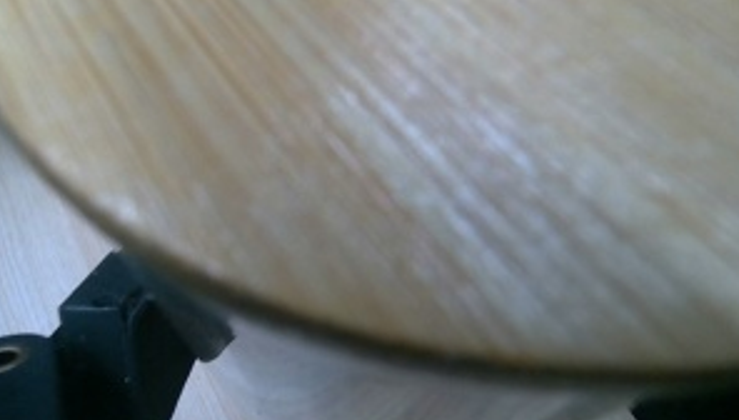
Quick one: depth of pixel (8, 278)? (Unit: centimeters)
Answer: 25.4 centimeters
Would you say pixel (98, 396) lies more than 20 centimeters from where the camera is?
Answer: no
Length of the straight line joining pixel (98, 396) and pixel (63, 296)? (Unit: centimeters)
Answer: 21.7 centimeters
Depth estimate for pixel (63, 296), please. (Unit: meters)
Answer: 0.253 meters
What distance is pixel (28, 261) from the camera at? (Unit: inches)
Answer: 10.2 inches
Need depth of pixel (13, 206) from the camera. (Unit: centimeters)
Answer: 27.4 centimeters
